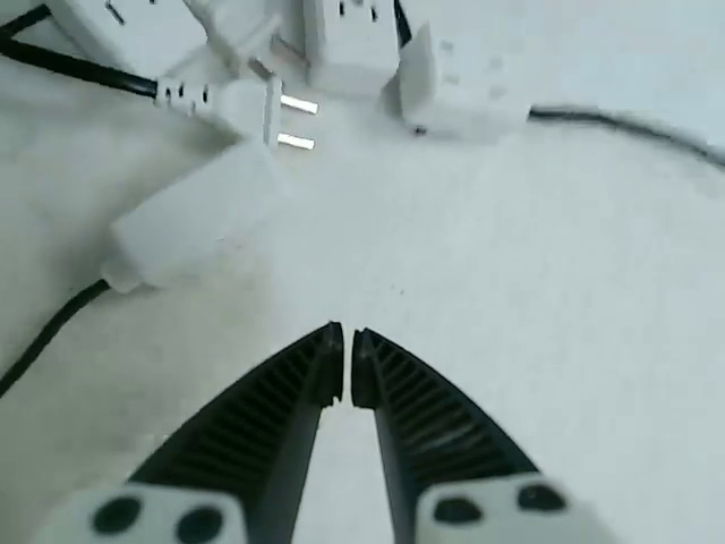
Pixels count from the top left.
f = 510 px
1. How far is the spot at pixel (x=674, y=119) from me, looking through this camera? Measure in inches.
The spot at pixel (x=674, y=119) appears at a camera distance of 10.6 in.
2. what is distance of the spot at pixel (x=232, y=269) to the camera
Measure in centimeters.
From where the picture was taken, the spot at pixel (x=232, y=269) is about 17.3 cm away.
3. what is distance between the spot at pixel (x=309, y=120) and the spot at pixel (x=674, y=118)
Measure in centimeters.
The real-world distance between the spot at pixel (x=309, y=120) and the spot at pixel (x=674, y=118) is approximately 19.8 cm.
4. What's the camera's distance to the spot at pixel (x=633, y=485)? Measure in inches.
The estimated depth of the spot at pixel (x=633, y=485) from the camera is 8.5 in.
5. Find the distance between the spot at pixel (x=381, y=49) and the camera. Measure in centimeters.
The spot at pixel (x=381, y=49) is at a depth of 19.2 cm.
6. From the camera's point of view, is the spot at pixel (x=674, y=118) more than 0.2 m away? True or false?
true
